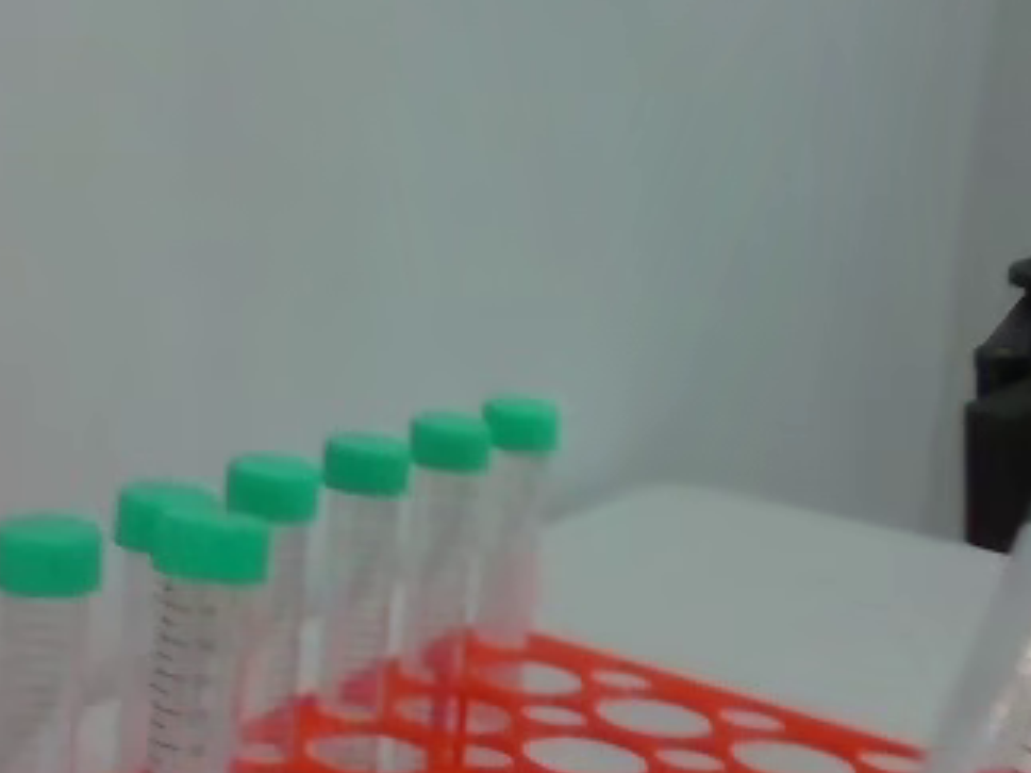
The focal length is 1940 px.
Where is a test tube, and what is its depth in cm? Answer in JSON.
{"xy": [521, 423], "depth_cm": 49.3}
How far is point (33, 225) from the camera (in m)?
0.536
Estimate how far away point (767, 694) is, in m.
0.628
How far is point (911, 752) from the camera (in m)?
0.461
